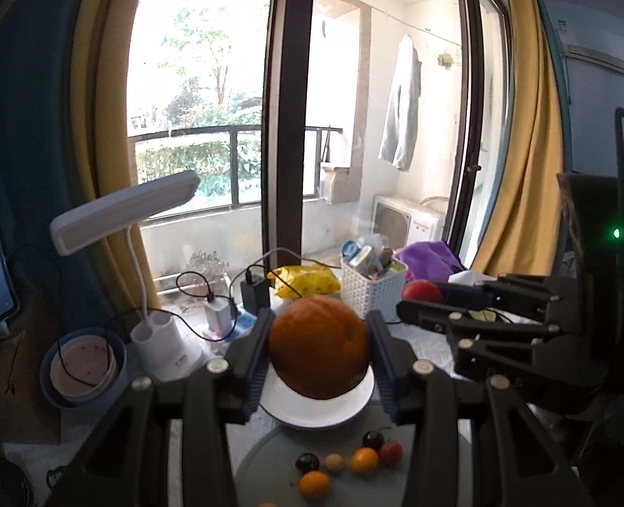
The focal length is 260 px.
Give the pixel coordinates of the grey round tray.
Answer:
[363,502]

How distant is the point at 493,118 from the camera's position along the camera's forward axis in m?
1.217

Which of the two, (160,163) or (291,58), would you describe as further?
(160,163)

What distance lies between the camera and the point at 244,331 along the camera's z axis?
1.436 ft

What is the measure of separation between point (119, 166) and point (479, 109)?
118.9 cm

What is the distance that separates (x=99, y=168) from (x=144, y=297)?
0.644 ft

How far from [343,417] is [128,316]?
1.241ft

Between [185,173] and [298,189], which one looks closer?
[185,173]

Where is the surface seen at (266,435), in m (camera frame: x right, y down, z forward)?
(-0.061, 0.240, 0.283)

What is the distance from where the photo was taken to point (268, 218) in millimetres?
567

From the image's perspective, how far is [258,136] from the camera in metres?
0.529

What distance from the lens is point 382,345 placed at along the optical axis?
89 millimetres

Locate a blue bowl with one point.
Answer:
(120, 354)

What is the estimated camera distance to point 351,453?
25.9 cm

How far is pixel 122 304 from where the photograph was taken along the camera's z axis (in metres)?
0.350

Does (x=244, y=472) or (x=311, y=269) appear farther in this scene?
(x=311, y=269)

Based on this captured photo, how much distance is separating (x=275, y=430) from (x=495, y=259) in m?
1.114

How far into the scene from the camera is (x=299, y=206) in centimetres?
55.4

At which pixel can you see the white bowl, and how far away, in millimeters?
(320, 414), 310 millimeters

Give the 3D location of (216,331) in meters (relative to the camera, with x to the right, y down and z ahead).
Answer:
(-0.165, 0.135, 0.421)
